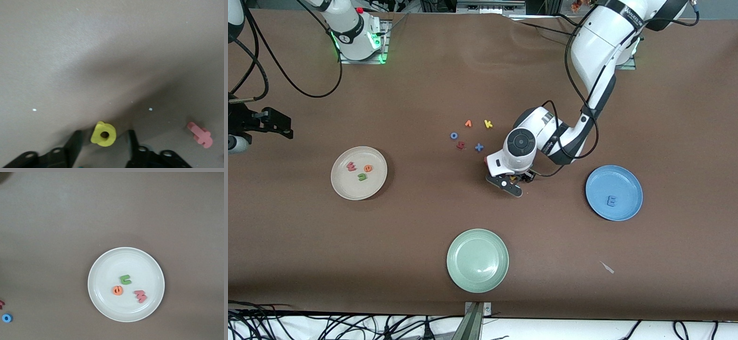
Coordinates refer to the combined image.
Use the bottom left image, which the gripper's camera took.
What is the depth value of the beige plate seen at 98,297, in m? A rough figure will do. about 0.56 m
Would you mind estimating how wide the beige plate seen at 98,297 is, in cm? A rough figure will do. about 20 cm
